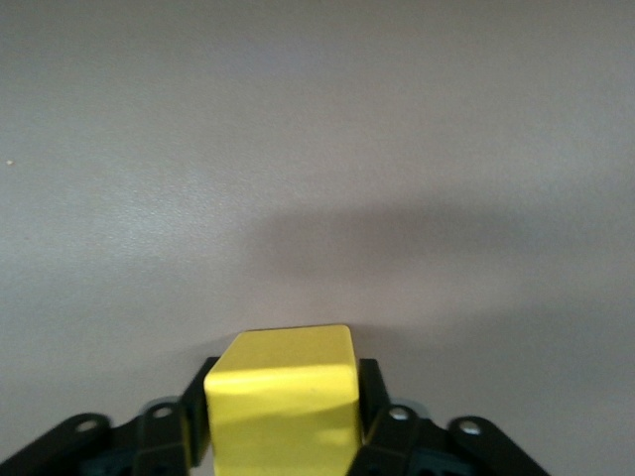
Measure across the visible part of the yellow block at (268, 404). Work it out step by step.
True size ≈ 4.8 cm
Opposite edges: (207, 409), (358, 398)
Size in pixels = √((358 − 207)² + (409 − 398)²) = 151 px
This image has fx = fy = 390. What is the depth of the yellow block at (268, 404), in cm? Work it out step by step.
Depth = focal length × true size / size in pixels = 390 × 4.8 / 151 = 12.4 cm
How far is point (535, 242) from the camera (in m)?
0.163
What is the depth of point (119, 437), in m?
0.110
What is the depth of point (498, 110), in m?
0.160
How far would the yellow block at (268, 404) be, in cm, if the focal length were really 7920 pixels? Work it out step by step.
Depth = focal length × true size / size in pixels = 7920 × 4.8 / 151 = 251.8 cm
